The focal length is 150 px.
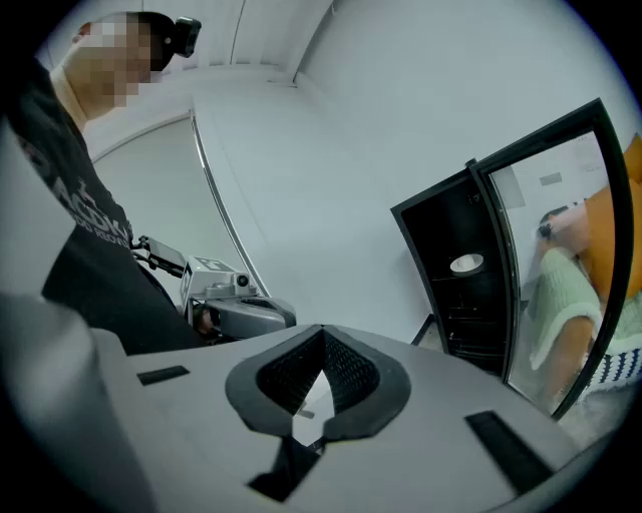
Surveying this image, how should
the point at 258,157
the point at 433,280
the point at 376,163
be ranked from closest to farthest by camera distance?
the point at 433,280 < the point at 258,157 < the point at 376,163

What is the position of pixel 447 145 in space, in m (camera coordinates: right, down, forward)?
(0.729, -0.630, 0.615)

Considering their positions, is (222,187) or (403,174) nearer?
(222,187)

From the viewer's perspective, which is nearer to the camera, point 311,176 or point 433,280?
point 433,280

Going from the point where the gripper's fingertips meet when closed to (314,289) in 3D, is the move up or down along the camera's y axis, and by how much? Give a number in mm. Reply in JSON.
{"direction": "down", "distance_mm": 134}

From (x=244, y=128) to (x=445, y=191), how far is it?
1.233 metres

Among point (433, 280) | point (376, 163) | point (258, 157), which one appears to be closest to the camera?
point (433, 280)

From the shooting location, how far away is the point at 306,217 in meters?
0.849

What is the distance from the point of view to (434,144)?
67.3 centimetres

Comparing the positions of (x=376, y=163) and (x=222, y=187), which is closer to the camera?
(x=222, y=187)

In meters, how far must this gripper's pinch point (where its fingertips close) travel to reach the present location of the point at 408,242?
0.660

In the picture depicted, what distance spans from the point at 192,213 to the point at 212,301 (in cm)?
82.2

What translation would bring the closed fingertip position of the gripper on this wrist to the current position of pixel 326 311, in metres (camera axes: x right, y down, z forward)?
(0.028, 0.257, 0.679)

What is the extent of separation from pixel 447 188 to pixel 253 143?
42.70 inches

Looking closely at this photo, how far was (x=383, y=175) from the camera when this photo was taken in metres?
1.061

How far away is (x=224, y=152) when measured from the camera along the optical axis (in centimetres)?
72.2

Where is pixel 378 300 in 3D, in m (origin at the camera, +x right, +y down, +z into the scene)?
(0.365, 0.303, 0.932)

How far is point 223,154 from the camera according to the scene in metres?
0.719

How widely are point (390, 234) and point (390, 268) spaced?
10.08 inches

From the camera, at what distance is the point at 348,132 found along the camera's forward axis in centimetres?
112.0

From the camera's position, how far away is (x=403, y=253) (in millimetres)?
1105

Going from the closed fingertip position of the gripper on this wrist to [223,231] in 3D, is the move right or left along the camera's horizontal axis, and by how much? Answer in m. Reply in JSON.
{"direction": "left", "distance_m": 0.524}

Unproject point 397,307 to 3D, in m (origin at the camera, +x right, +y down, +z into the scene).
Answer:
(0.535, 0.382, 0.983)

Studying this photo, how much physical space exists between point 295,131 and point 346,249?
97.5cm

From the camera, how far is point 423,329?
1031 mm

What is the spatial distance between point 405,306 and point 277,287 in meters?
0.923

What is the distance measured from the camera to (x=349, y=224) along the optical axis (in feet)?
3.149
